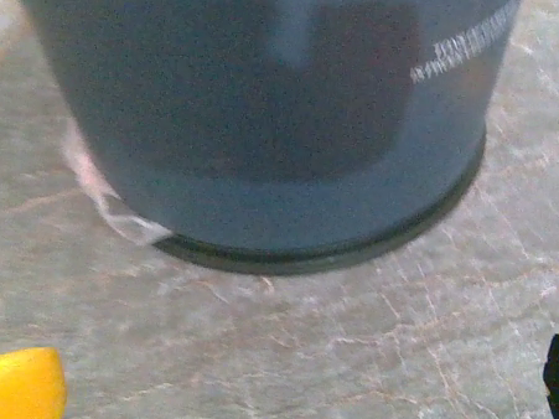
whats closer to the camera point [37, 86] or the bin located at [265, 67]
bin located at [265, 67]
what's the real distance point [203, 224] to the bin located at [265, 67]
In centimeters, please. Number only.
8.7
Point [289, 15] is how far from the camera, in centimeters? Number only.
12.9
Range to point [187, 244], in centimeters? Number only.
22.6
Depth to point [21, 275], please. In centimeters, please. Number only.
23.3
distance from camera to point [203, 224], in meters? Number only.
0.209
